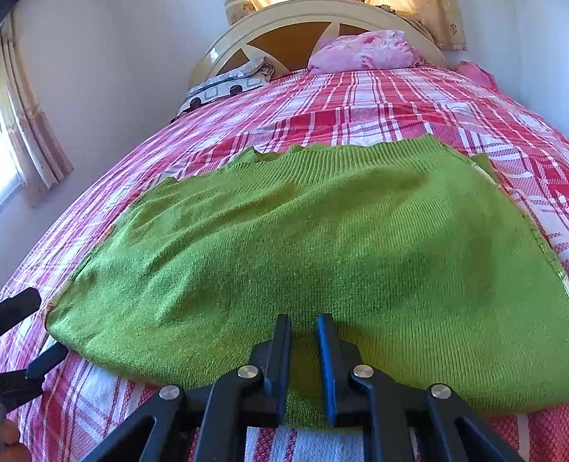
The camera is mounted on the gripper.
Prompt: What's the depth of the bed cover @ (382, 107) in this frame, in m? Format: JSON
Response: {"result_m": 0.353}

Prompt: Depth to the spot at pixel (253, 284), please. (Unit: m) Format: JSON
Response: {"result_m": 0.135}

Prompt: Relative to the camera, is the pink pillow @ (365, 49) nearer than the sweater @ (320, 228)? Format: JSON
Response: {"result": false}

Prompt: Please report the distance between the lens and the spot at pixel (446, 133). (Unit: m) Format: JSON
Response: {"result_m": 0.253}

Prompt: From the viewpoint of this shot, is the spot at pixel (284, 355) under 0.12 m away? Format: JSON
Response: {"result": true}

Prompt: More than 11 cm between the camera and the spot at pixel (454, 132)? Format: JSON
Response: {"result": true}

